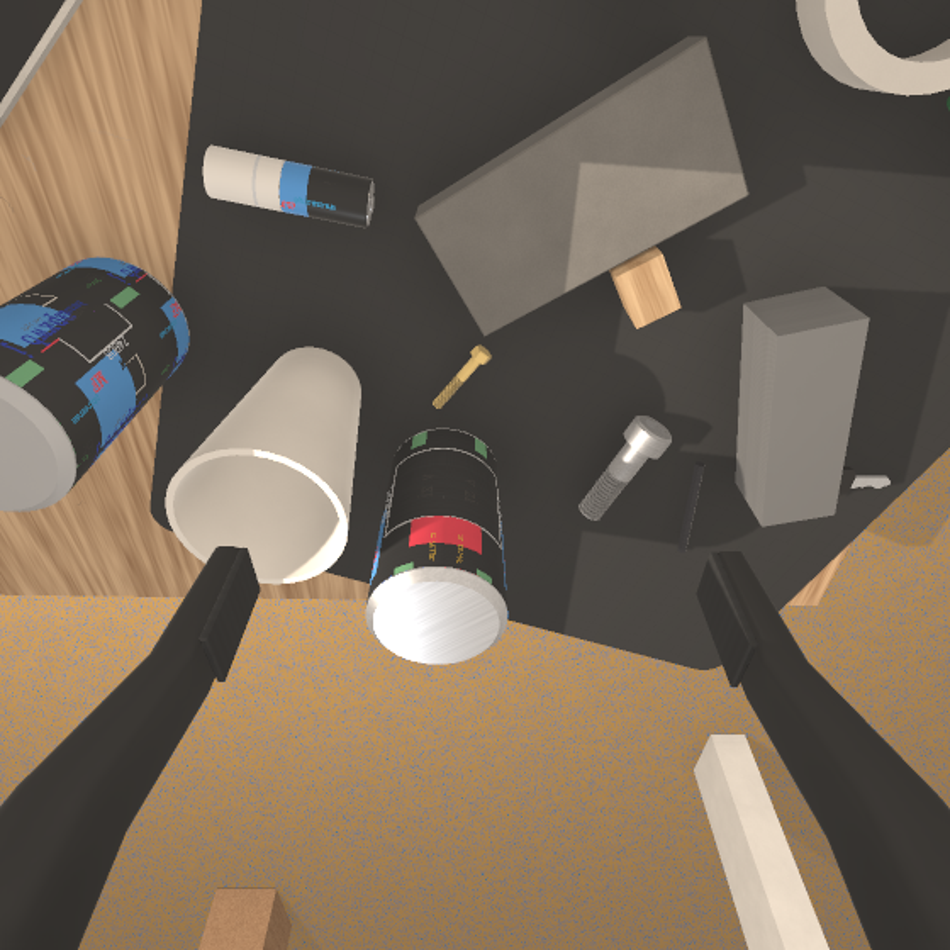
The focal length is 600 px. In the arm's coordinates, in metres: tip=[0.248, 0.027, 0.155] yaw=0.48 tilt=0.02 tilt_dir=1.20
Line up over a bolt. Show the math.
Bolt: at (463, 374)
Spot straight below the gripper: (472, 246)
Gap right in the picture ≈ -0.005 m
Gap up in the picture ≈ -0.072 m
Picture right, in the arm's axes = (cos(yaw), sin(yaw)) = (cos(0.48), sin(0.48)) = (0.887, 0.462)
Picture up, in the arm's axes = (-sin(yaw), cos(yaw)) = (-0.462, 0.887)
Move = gap right × picture right + gap up × picture up = -0.005 × (0.887, 0.462) + (-0.072) × (-0.462, 0.887) = (0.029, -0.066) m
Target = tip + move = (0.248, 0.027) + (0.029, -0.066) = (0.277, -0.039) m
Length of the move = √(0.029² + (-0.066)²) = 0.072 m
Lined up to begin with (within 0.02 m)? 0.072 ≥ 0.02, so no
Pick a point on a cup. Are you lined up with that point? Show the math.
Cup: at (267, 492)
Spot straight below the gripper: (472, 246)
Gap right in the picture ≈ -0.104 m
Gap up in the picture ≈ -0.109 m
Picture right, in the arm's axes = (cos(yaw), sin(yaw)) = (cos(0.48), sin(0.48)) = (0.887, 0.462)
Picture up, in the arm's axes = (-sin(yaw), cos(yaw)) = (-0.462, 0.887)
Move = gap right × picture right + gap up × picture up = -0.104 × (0.887, 0.462) + (-0.109) × (-0.462, 0.887) = (-0.042, -0.145) m
Target = tip + move = (0.248, 0.027) + (-0.042, -0.145) = (0.206, -0.118) m
Length of the move = √((-0.042)² + (-0.145)²) = 0.151 m
Lined up (within 0.02 m)? 0.151 ≥ 0.02, so no
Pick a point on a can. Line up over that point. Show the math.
Can: at (440, 552)
Spot straight below the gripper: (472, 246)
Gap right in the picture ≈ -0.015 m
Gap up in the picture ≈ -0.109 m
Picture right, in the arm's axes = (cos(yaw), sin(yaw)) = (cos(0.48), sin(0.48)) = (0.887, 0.462)
Picture up, in the arm's axes = (-sin(yaw), cos(yaw)) = (-0.462, 0.887)
Move = gap right × picture right + gap up × picture up = -0.015 × (0.887, 0.462) + (-0.109) × (-0.462, 0.887) = (0.037, -0.104) m
Target = tip + move = (0.248, 0.027) + (0.037, -0.104) = (0.285, -0.077) m
Length of the move = √(0.037² + (-0.104)²) = 0.110 m
Lined up to begin with (within 0.02 m)? 0.110 ≥ 0.02, so no
